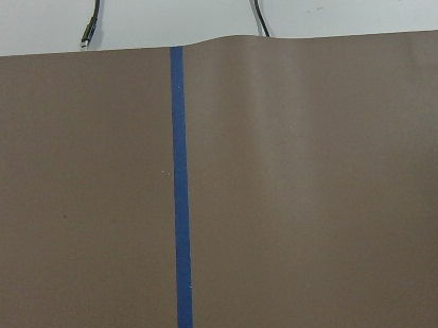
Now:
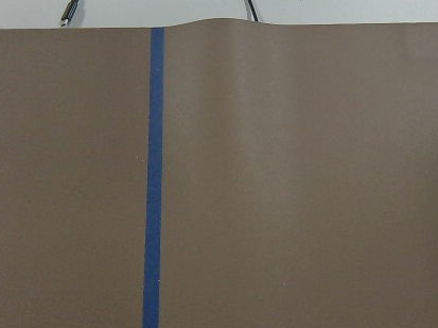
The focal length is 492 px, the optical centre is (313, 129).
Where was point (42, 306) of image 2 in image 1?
out of view
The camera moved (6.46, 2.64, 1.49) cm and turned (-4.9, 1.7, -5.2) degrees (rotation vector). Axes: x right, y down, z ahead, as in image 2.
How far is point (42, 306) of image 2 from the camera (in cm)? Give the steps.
Match in image 1: out of view, so can't triangulate
Depth: about 31.9 cm
